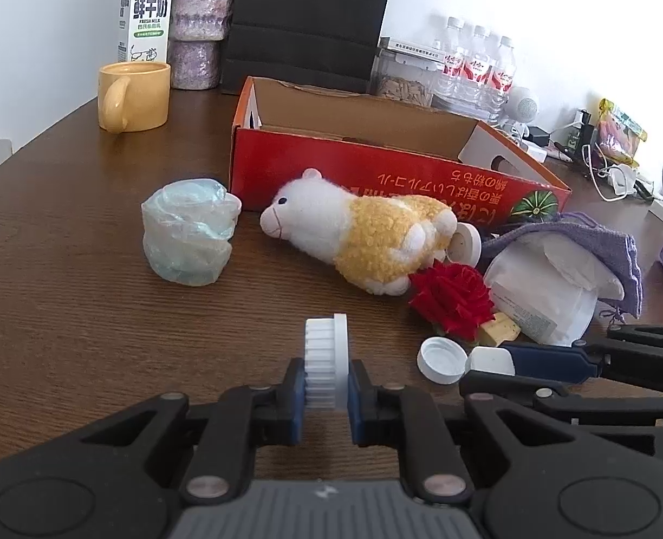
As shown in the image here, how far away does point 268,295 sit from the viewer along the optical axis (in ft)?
0.822

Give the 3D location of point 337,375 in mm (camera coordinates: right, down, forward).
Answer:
(2, 37, 139)

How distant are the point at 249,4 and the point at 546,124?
28.18 inches

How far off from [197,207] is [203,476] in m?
0.182

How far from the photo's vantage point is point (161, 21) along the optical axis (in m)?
0.520

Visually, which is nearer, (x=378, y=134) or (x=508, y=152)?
(x=508, y=152)

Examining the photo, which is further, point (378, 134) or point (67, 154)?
point (378, 134)

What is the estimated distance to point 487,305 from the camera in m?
0.243

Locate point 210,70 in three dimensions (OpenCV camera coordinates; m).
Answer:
(-0.214, -0.355, 0.636)

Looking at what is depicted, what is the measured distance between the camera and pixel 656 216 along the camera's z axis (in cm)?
69.6

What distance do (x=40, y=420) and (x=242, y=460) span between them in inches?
5.82

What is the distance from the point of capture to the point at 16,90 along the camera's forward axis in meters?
0.650

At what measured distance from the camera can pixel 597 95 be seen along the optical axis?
0.789 meters

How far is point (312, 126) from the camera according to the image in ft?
1.670

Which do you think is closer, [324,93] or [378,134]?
[324,93]

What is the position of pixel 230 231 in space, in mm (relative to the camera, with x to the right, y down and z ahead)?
(-61, -23, 240)

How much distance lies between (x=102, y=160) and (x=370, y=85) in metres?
0.498

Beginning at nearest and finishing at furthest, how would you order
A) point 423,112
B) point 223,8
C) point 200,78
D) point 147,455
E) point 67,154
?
point 147,455 < point 67,154 < point 423,112 < point 223,8 < point 200,78

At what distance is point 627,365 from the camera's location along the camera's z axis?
15.3 cm

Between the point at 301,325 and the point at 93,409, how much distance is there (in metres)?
0.127

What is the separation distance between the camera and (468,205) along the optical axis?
0.347 metres

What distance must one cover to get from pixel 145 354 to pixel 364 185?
212mm

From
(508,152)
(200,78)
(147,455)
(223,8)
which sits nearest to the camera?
(147,455)
